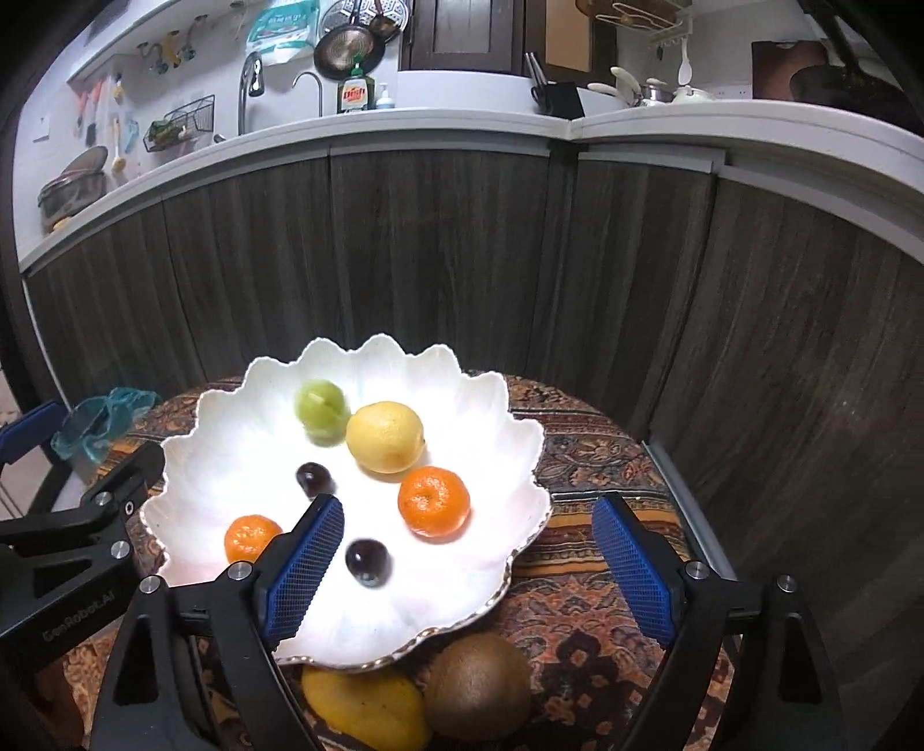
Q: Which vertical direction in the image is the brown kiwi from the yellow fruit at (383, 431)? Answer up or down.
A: down
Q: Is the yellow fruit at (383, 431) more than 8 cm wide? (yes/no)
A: No
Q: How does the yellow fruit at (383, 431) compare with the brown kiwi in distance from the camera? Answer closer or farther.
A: farther
